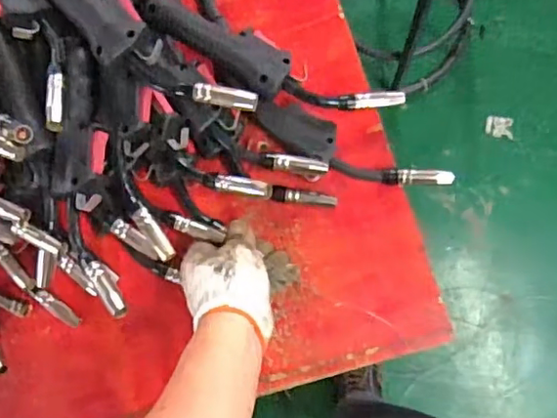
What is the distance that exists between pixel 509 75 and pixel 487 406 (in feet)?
2.456

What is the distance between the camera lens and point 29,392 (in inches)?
24.12

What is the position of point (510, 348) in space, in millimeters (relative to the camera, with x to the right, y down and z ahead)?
(520, 313, 1318)

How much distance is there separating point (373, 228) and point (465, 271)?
0.814m

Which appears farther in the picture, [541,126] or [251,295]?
[541,126]

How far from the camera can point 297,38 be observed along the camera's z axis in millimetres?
615

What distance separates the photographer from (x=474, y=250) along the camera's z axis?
1.333 meters

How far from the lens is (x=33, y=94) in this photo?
55.0 cm

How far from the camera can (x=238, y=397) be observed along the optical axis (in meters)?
0.426

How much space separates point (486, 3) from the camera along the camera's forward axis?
134.9 centimetres

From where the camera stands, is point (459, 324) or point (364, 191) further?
point (459, 324)

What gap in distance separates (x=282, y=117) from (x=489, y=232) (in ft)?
2.899

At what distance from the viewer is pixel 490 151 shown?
1359mm

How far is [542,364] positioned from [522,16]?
0.786 metres

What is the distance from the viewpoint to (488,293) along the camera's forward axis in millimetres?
1329

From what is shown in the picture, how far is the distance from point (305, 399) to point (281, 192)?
86.3cm

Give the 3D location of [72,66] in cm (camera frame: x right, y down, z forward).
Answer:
(-19.3, -13.3, 54.5)

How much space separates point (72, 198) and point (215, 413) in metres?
0.233

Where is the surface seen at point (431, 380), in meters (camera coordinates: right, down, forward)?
(0.340, 0.382, 1.303)

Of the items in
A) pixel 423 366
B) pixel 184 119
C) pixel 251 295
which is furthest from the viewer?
pixel 423 366

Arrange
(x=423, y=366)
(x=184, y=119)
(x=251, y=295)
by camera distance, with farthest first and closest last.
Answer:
(x=423, y=366), (x=184, y=119), (x=251, y=295)

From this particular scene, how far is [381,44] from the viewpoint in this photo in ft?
4.609

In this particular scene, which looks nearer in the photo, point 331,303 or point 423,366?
point 331,303
